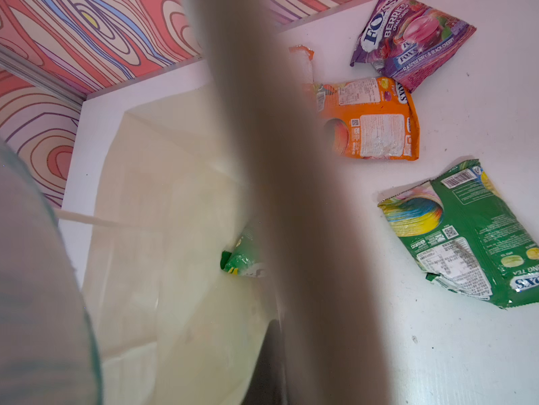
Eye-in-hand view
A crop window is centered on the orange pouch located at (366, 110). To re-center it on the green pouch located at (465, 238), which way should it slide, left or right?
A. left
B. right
B
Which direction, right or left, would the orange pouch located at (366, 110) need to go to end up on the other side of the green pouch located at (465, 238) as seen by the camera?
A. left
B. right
B
